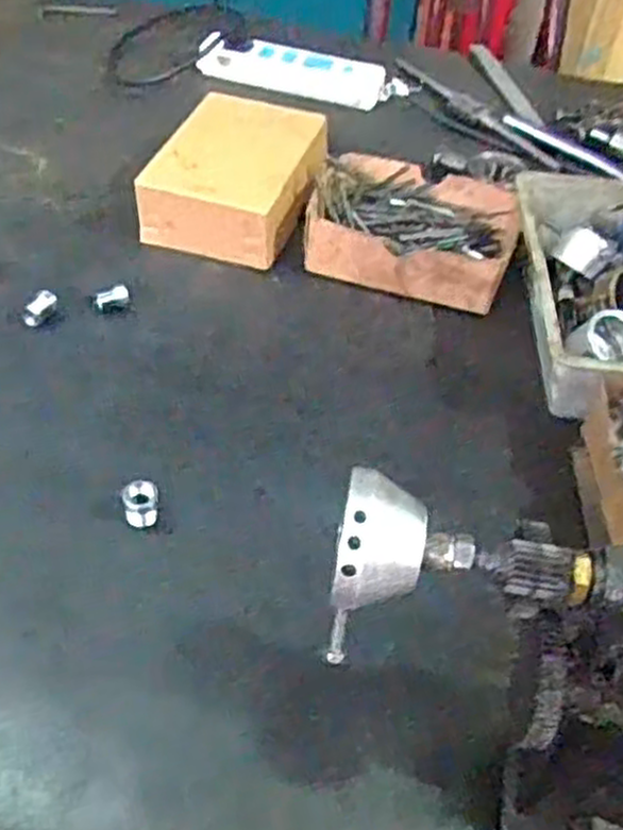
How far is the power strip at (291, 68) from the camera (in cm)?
91.9
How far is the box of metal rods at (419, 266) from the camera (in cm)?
71.4
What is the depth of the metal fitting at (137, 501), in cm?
50.3
